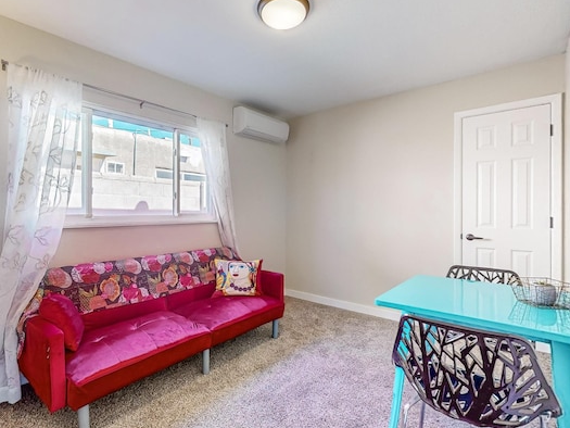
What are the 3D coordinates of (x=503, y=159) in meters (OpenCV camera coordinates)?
(2.01, -0.51, 2.96)

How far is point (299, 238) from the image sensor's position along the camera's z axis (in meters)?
4.38

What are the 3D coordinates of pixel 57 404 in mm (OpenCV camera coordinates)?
(-1196, 997, 1568)

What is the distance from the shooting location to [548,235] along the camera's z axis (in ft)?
9.11

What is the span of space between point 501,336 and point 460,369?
29 centimetres

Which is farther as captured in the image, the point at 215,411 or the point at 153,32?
the point at 153,32

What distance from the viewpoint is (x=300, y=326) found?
10.8 ft

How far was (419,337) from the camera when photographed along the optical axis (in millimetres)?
1275

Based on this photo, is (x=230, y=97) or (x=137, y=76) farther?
(x=230, y=97)

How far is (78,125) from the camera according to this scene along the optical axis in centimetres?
223

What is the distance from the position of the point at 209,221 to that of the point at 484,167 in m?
2.81

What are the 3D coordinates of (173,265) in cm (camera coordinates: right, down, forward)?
(-103, 47, 278)

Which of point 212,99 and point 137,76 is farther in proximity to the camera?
point 212,99

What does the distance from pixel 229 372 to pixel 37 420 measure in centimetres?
119

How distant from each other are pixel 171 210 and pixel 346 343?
2142mm

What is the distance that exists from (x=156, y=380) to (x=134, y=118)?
221 centimetres

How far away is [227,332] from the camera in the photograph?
2.42m

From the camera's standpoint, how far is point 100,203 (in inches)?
101

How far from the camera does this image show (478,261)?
10.1 feet

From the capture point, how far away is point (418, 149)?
341 centimetres

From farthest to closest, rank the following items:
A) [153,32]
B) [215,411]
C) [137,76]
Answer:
[137,76] > [153,32] > [215,411]

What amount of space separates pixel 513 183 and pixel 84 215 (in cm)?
375

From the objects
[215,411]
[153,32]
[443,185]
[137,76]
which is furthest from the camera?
[443,185]
